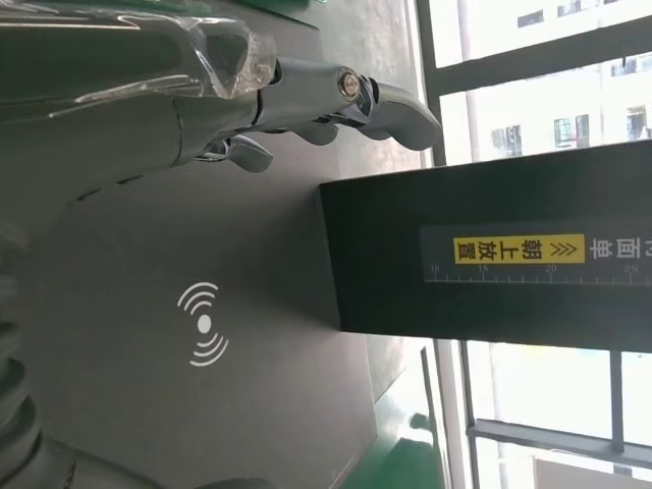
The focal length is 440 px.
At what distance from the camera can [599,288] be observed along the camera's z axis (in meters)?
0.29

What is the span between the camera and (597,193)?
28.6 cm

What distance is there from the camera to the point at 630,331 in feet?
0.95

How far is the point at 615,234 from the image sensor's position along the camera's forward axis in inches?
11.20

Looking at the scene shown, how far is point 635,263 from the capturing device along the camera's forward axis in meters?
0.28

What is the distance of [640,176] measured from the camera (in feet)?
0.89

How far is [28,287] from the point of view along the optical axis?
179 mm

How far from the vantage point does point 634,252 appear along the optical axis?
280 millimetres

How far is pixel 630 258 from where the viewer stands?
28.2cm
